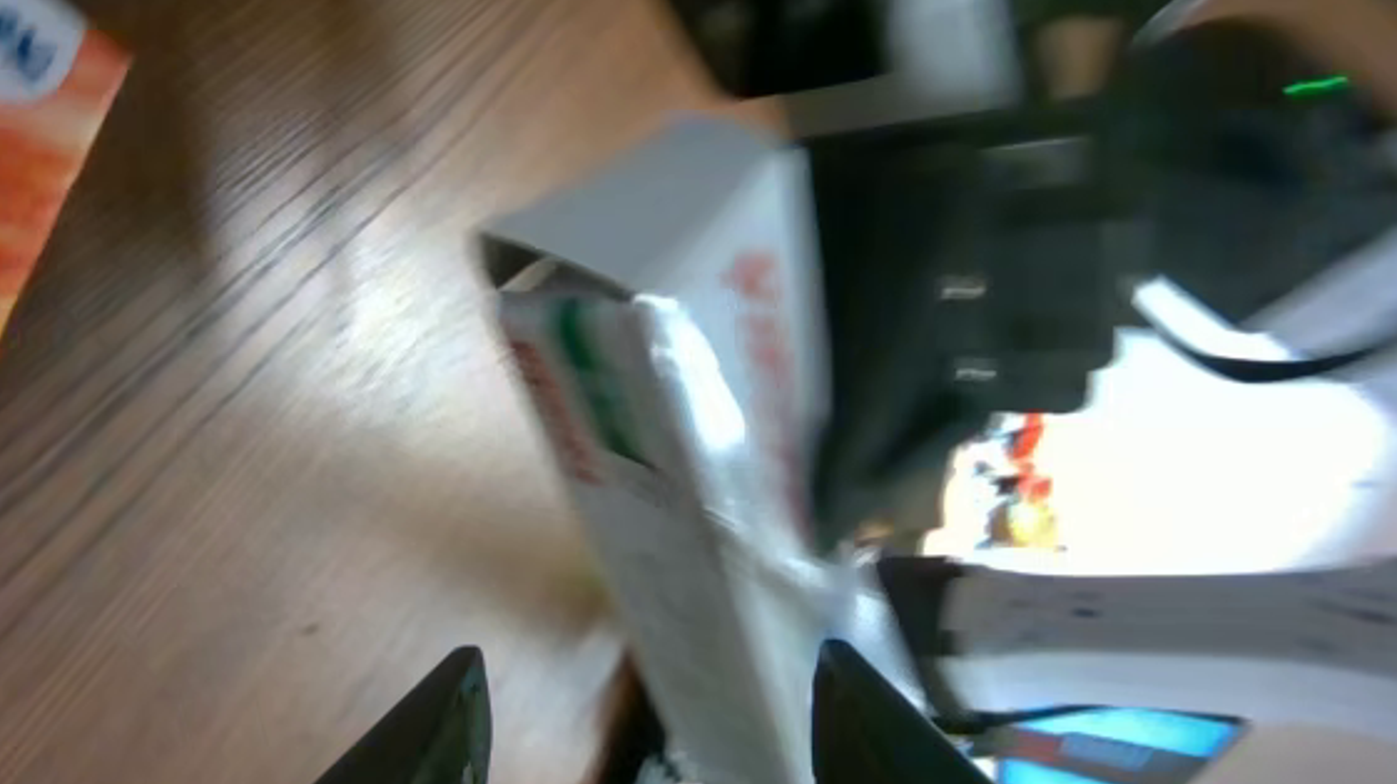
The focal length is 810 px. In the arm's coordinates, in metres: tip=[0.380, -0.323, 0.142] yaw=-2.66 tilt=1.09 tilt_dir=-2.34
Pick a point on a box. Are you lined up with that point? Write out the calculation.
Box: pixel (651, 272)
Going straight down, the gripper lands at: (13, 491)
Error right in the image ≈ 0.005 m
Error up in the image ≈ 0.048 m
Image right, in the arm's axes = (cos(yaw), sin(yaw)) = (cos(-2.66), sin(-2.66)) = (-0.886, -0.463)
Image up, in the arm's axes = (-sin(yaw), cos(yaw)) = (0.463, -0.886)
Move = error right * image right + error up * image up = 0.005 * (-0.886, -0.463) + 0.048 * (0.463, -0.886) = (0.018, -0.045) m
New position = tip + move = (0.380, -0.323) + (0.018, -0.045) = (0.398, -0.368) m
Distance to move = sqrt(0.018^2 + (-0.045)^2) = 0.048 m
Lined up (within 0.02 m)? 0.048 >= 0.02, so no
